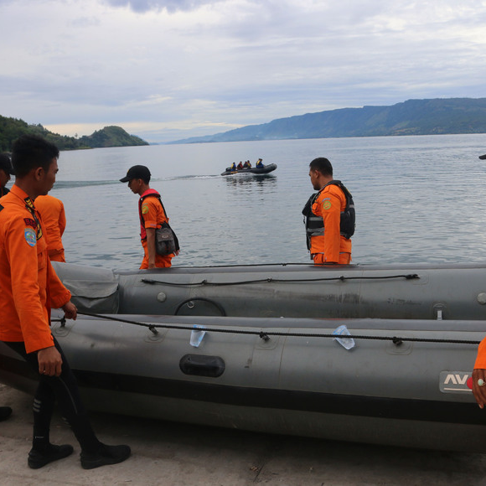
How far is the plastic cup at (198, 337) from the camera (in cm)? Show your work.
Edge pixels: (201, 325), (194, 347)
Actual span: about 14.4 cm
Span in pixels = sqrt((201 - 194)^2 + (347 - 325)^2) = 23 px
Focal length: about 530 px
Distance from the camera = focal length * actual span / span in pixels = 530 * 14.4 / 23 = 331.8 cm
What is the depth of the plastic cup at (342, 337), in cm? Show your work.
Edge pixels: (337, 327), (351, 349)
Actual span: about 15.2 cm
Span in pixels = sqrt((351 - 337)^2 + (349 - 327)^2) = 26 px
Distance from the camera = focal length * actual span / span in pixels = 530 * 15.2 / 26 = 309.8 cm
